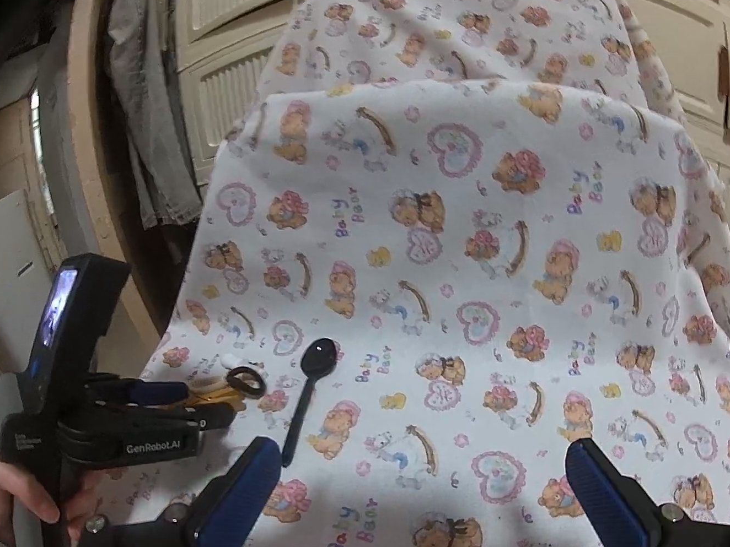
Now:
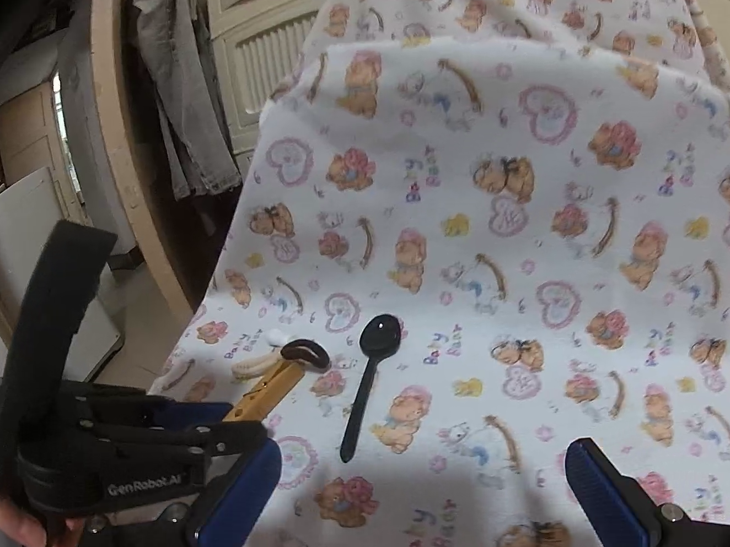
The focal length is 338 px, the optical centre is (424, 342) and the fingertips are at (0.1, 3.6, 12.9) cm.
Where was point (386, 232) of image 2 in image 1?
[321, 265]
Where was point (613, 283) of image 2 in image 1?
[529, 299]
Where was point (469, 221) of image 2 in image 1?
[390, 252]
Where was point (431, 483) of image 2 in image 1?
[357, 485]
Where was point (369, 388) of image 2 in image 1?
[307, 404]
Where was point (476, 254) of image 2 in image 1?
[399, 281]
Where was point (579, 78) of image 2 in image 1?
[482, 113]
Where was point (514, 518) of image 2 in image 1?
[429, 514]
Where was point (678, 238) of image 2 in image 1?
[591, 253]
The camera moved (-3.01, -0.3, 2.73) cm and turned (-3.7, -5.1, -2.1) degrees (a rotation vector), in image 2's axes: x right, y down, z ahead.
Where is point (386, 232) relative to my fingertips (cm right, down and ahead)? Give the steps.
Match in image 1: (321, 265)
Lens distortion: too large to triangulate
Estimated depth ≈ 22.7 cm
Right of the camera ≈ -2.6 cm
Down from the camera ≈ -7.7 cm
From the fingertips = (right, down, depth) - fingertips = (-2.6, -7.7, 22.7) - (0.1, 3.6, 12.9) = (-2.7, -11.3, 9.8) cm
Between the fingers? no
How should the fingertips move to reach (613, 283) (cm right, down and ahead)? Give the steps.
Match in image 1: (529, 299)
Lens distortion: too large to triangulate
Estimated depth ≈ 20.5 cm
Right of the camera ≈ 13.1 cm
Down from the camera ≈ -4.1 cm
From the fingertips = (right, down, depth) - fingertips = (13.1, -4.1, 20.5) - (0.1, 3.6, 12.9) = (13.0, -7.7, 7.6) cm
Between the fingers? no
